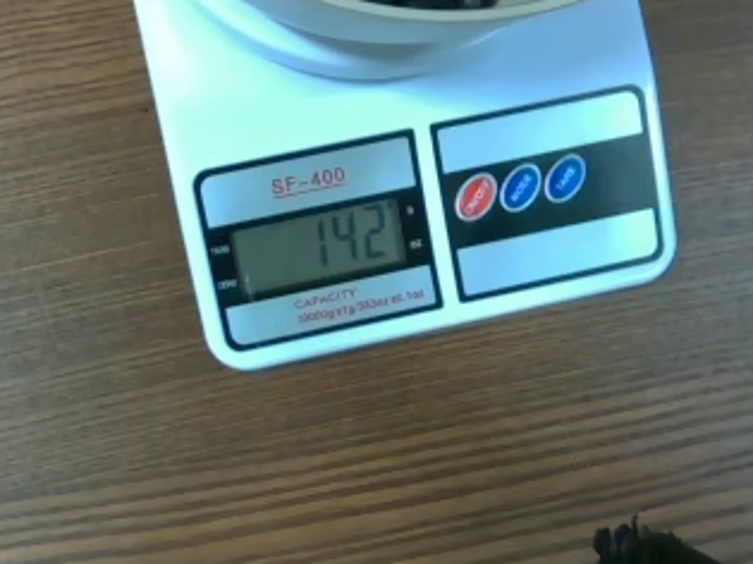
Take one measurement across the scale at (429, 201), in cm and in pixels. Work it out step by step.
Physical size ≈ 15.0 cm
Endpoints: (161, 124), (641, 24)
Size in the image = √((641 − 161)² + (124 − 24)²) = 490 px
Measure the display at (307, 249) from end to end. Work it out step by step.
Physical size ≈ 5.1 cm
Endpoints: (236, 266), (400, 229)
Size in the image = √((400 − 236)² + (266 − 229)²) = 168 px
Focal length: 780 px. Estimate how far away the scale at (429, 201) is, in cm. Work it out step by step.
Depth = focal length × physical size ÷ size in the image = 780 × 15.0 ÷ 490 = 23.9 cm
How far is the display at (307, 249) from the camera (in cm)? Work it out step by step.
Depth = focal length × physical size ÷ size in the image = 780 × 5.1 ÷ 168 = 23.7 cm
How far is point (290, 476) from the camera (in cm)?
25.4
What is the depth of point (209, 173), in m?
0.231
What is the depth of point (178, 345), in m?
0.252
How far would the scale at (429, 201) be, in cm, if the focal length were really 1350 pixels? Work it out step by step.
Depth = focal length × physical size ÷ size in the image = 1350 × 15.0 ÷ 490 = 41.3 cm
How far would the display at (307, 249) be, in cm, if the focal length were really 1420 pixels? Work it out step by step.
Depth = focal length × physical size ÷ size in the image = 1420 × 5.1 ÷ 168 = 43.1 cm
